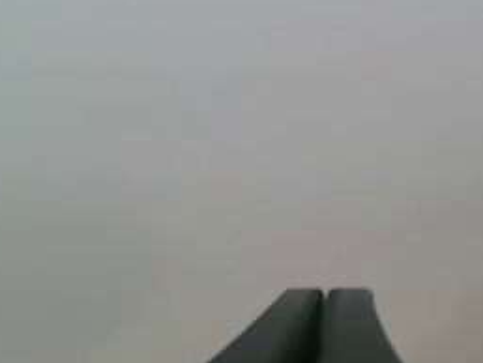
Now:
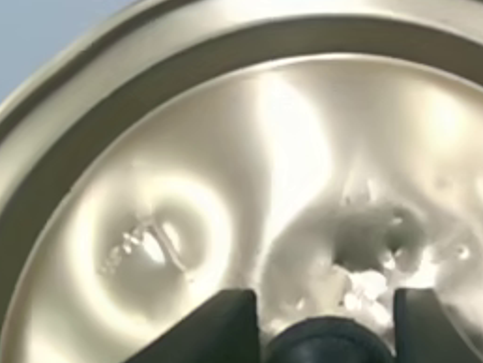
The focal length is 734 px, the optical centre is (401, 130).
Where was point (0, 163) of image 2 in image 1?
out of view
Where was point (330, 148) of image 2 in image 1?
out of view
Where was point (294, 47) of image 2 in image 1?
out of view
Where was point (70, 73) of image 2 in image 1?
out of view
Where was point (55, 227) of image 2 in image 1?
out of view
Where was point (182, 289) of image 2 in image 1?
out of view
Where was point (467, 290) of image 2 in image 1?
out of view
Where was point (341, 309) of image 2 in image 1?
out of view
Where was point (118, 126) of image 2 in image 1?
out of view
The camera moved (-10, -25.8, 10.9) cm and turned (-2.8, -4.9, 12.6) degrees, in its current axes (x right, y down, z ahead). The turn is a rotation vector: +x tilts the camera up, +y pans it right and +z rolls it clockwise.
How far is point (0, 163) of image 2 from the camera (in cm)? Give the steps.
In image 1: out of view, so can't triangulate
Estimated depth ≈ 14.1 cm
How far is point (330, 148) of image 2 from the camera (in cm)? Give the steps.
In image 1: out of view, so can't triangulate
Estimated depth ≈ 14.5 cm
